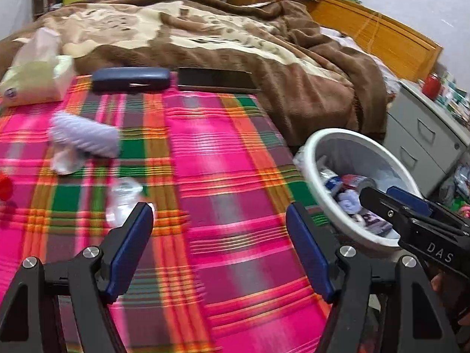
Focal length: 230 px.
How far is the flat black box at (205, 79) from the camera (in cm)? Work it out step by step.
True size ≈ 15.3 cm
Edge pixels: (177, 78), (255, 83)
Size in pixels = sqrt((255 - 177)^2 + (83 - 78)^2) = 78 px
Depth = focal length * true size / size in pixels = 230 * 15.3 / 78 = 45.1 cm
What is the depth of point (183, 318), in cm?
14.1
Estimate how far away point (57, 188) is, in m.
0.204
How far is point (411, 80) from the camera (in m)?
0.884
